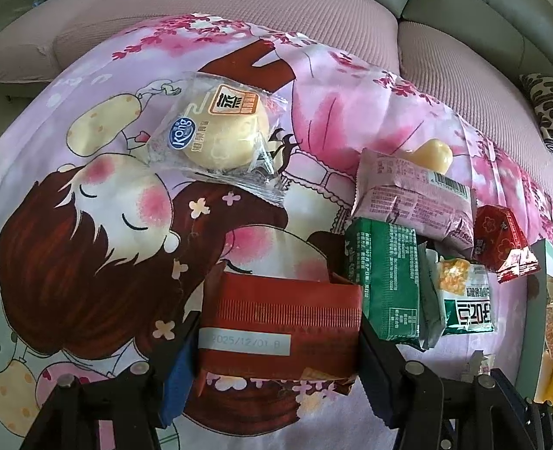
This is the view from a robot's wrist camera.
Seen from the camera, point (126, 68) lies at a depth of 0.199 meters.
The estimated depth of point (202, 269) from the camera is 0.146 meters.
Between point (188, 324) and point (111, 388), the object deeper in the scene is point (188, 324).
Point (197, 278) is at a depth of 0.143 meters.
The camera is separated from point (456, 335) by 0.150 meters.
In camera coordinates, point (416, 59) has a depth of 0.382 meters.
